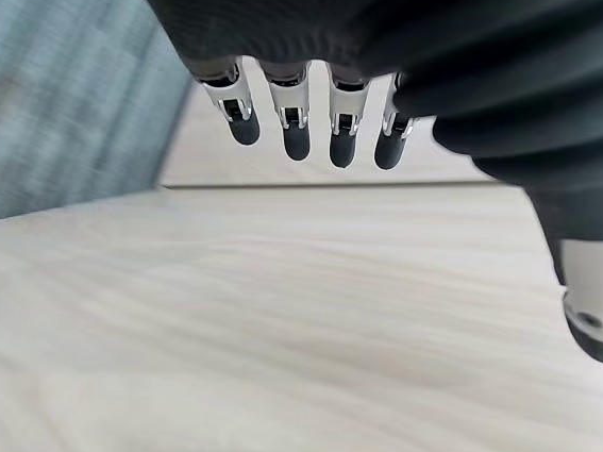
whether pixel (39,74) is farther from the viewer than pixel (576,45)
Answer yes or no.
Yes
Depth reading at pixel (583,223)?
2.5 in
Say the depth of pixel (260,182).
21.2 in
How far does pixel (51,191) sit from pixel (39,74)?
7.3 in
I want to know how far pixel (524,170) is from the camera.
2.5 in
I'd like to know the distance between pixel (583,223) and pixel (23,56).
29.0 in
How far away does pixel (51,191) sit from the point where this was shot?
22.8 in
